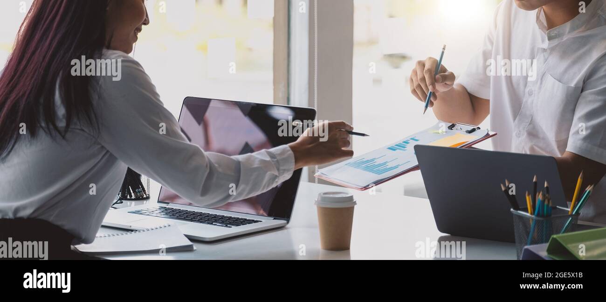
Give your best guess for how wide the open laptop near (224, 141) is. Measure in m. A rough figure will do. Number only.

0.35

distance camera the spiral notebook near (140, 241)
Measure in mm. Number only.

1417

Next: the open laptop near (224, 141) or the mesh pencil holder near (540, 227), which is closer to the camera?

mesh pencil holder

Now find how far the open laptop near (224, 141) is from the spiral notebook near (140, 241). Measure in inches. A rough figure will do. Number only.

13

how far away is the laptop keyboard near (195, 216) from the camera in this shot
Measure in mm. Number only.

1597

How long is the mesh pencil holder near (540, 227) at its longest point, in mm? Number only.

94

